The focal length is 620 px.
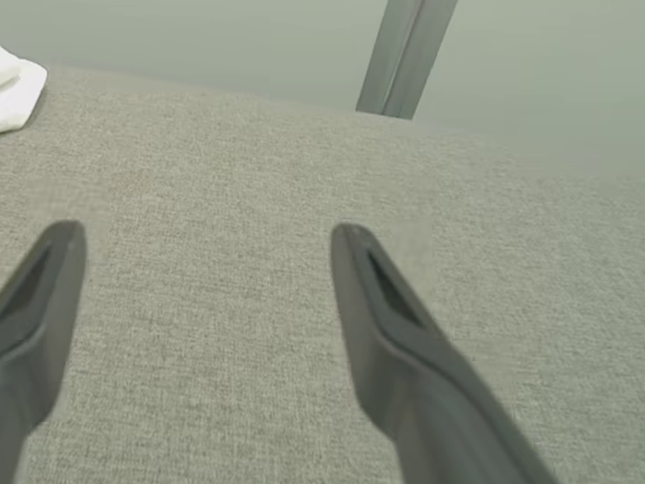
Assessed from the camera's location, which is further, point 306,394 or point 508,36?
point 508,36

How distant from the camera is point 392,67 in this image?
761 mm

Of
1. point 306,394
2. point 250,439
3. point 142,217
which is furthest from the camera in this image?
point 142,217

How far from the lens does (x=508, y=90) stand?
2.598 ft

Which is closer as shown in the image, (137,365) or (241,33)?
(137,365)

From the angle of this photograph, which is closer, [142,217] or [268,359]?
[268,359]

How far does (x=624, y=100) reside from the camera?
32.11 inches

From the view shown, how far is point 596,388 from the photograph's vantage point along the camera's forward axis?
277 millimetres

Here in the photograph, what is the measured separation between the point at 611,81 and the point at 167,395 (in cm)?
74.1

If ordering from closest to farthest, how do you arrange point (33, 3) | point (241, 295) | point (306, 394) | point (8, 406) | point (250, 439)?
point (8, 406) → point (250, 439) → point (306, 394) → point (241, 295) → point (33, 3)

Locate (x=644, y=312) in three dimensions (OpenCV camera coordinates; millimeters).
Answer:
(148, 32, 328)

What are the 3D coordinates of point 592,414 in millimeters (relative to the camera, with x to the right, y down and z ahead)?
(101, 66, 265)

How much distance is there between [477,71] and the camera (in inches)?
30.46

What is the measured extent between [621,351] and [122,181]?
0.790 feet

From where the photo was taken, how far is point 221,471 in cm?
20.1

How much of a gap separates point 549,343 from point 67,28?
0.63m

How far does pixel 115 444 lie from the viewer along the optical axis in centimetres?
19.6

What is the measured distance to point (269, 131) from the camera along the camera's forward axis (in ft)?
1.31

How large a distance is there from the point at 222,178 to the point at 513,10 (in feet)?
1.74

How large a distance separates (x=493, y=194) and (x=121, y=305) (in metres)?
0.24

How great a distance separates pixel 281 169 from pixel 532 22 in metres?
0.51

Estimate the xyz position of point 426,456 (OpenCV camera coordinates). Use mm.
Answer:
(11, 24, 76)

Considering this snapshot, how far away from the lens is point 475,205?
375mm
